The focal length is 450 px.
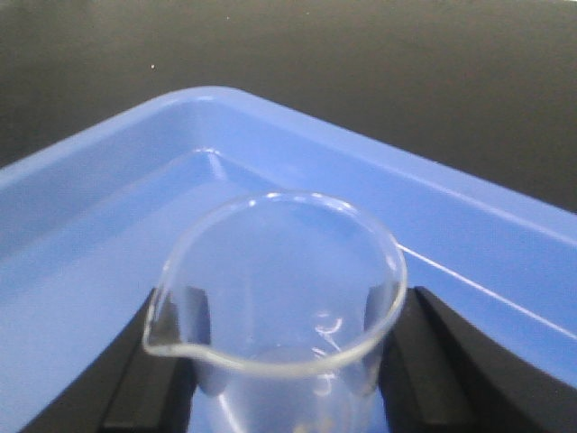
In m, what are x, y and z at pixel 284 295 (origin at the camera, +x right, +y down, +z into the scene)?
(-0.001, 0.029, 0.140)

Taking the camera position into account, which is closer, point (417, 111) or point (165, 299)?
point (165, 299)

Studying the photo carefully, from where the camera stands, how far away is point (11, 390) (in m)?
0.167

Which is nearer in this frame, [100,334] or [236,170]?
[100,334]

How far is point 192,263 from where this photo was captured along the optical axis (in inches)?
4.53

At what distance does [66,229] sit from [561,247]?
0.688 ft

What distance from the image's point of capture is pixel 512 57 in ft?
1.187

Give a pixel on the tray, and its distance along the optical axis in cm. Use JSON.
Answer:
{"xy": [81, 225], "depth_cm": 21.8}

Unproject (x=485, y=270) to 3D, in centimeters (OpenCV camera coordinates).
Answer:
(8.0, 2.8, 18.2)

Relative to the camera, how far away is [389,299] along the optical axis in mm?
101

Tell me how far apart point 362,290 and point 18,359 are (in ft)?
0.471

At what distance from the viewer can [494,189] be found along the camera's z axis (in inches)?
7.17

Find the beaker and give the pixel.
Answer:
(275, 271)

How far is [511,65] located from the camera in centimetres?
35.0

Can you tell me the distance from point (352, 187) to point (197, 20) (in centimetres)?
39.2

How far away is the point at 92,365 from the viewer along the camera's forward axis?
3.16 inches

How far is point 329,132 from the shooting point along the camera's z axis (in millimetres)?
218

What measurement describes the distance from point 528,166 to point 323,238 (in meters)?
0.178

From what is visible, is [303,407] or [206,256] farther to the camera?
[206,256]
